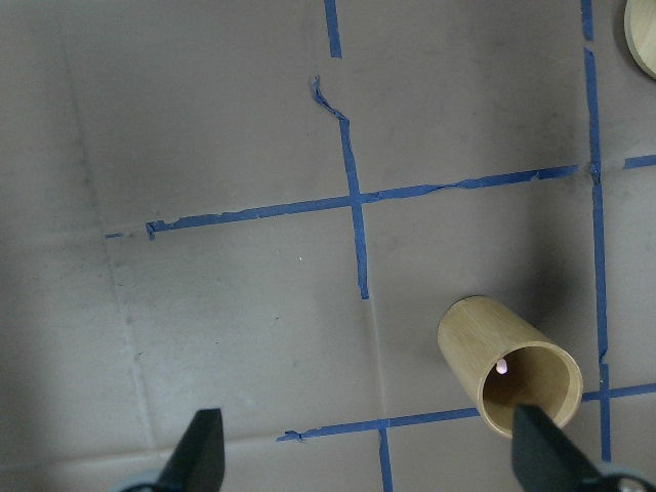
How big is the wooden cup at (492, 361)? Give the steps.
Physical size ≈ 14.1 cm
Endpoints: (440, 322), (568, 419)
Size in pixels = √((568 − 440)² + (419 − 322)²) = 161 px
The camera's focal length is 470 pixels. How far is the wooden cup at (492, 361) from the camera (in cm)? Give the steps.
Depth = focal length × physical size ÷ size in pixels = 470 × 14.1 ÷ 161 = 41.2 cm
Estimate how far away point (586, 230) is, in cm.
47.1
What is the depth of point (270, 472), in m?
0.510
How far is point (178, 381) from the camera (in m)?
0.493
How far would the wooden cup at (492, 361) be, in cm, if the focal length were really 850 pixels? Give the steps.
Depth = focal length × physical size ÷ size in pixels = 850 × 14.1 ÷ 161 = 74.4 cm
